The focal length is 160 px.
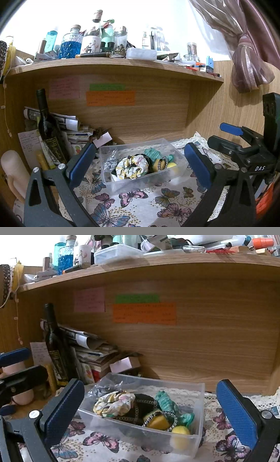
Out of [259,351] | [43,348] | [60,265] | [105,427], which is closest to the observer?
[105,427]

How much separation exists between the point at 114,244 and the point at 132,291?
0.16 meters

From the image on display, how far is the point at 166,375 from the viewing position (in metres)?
0.51

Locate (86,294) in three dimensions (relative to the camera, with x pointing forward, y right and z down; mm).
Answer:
(526, -199, -192)

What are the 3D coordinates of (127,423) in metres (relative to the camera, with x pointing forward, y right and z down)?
(0.258, -0.024, 0.135)

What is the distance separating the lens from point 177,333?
1.472ft

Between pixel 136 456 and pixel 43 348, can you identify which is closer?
pixel 136 456

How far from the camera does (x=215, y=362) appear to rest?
1.410 feet

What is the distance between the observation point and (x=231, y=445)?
0.775 ft

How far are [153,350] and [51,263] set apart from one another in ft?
1.42

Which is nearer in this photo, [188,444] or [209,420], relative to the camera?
[188,444]

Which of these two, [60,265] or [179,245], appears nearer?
[179,245]

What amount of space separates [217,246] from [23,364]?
1.886ft

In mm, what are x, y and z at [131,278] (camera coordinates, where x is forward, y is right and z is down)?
(363, -25, -173)

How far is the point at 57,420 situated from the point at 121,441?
0.27m

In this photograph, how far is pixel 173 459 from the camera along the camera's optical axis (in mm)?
240

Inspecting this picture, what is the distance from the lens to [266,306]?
1.038ft

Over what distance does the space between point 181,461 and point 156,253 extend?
0.36 metres

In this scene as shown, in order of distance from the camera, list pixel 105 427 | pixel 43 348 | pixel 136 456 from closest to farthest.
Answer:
1. pixel 136 456
2. pixel 105 427
3. pixel 43 348

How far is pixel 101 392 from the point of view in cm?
34.4

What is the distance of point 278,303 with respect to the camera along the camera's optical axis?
0.30 meters

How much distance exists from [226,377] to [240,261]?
0.37m

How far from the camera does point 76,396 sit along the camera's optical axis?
0.10 metres
